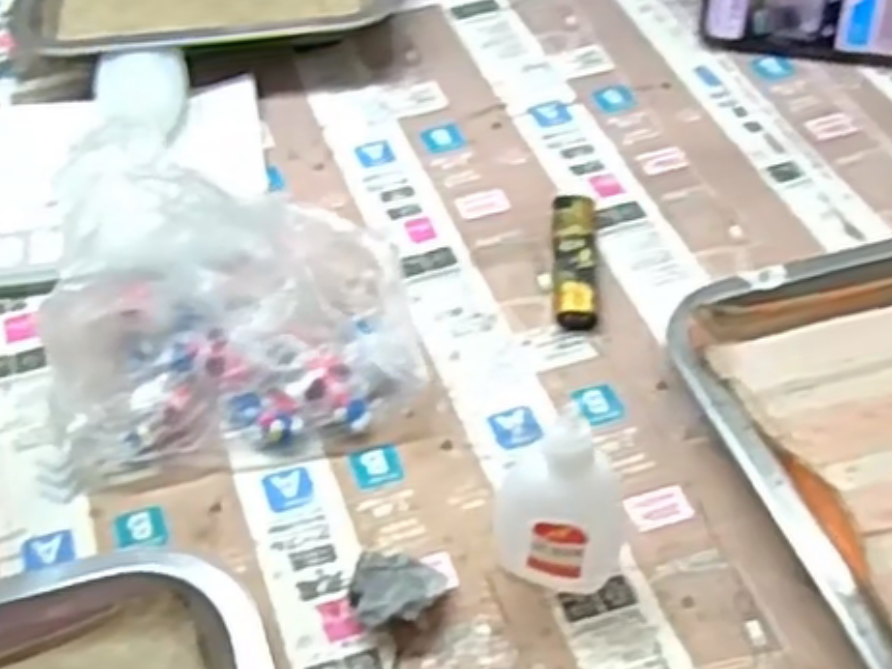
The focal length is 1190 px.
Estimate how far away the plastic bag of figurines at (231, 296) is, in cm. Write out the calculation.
Edge pixels: (141, 51), (141, 482)
True span ≈ 17.2 cm
Span in pixels = 482 − 51 = 431 px
Distance from the camera = focal length × true span / span in pixels = 1190 × 17.2 / 431 = 47.5 cm
